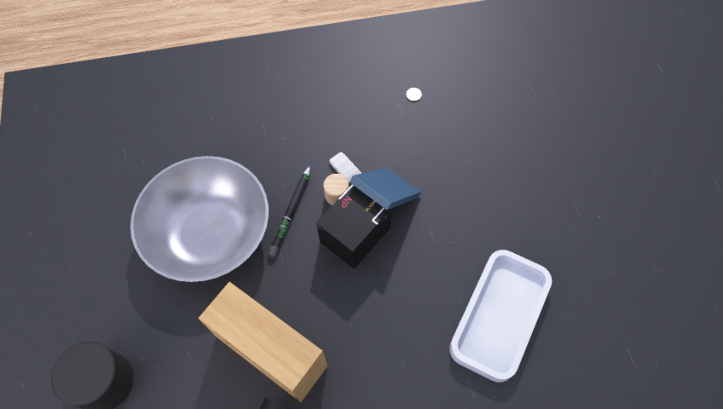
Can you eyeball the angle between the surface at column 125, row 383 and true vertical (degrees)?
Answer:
0
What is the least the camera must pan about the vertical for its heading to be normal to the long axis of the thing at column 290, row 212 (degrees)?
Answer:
71
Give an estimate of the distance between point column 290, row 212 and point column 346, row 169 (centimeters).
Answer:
8.4
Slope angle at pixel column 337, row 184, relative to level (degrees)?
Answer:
0
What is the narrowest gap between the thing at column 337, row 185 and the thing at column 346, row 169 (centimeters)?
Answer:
0.4
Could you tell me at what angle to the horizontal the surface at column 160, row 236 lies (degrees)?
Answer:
42
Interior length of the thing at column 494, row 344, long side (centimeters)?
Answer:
11.9
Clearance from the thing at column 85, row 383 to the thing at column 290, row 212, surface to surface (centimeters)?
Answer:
17.8
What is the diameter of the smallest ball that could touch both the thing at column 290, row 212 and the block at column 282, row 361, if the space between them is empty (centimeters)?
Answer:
5.8
